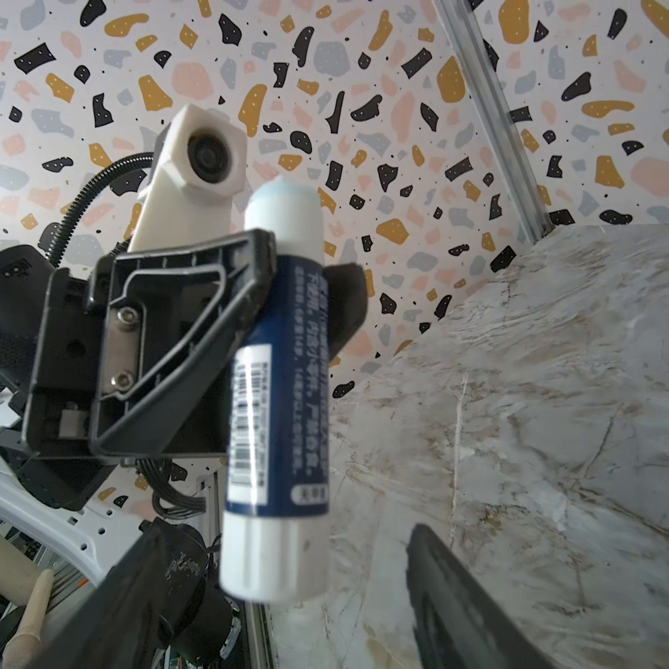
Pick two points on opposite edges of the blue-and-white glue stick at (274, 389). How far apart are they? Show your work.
Real size ≈ 2.3 cm
Edge pixels: (232, 388), (326, 392)
Size in pixels = √((326 - 232)² + (392 - 388)²) = 94 px
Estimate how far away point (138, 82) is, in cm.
58.4
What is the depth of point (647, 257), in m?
0.495
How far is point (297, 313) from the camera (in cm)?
9.1
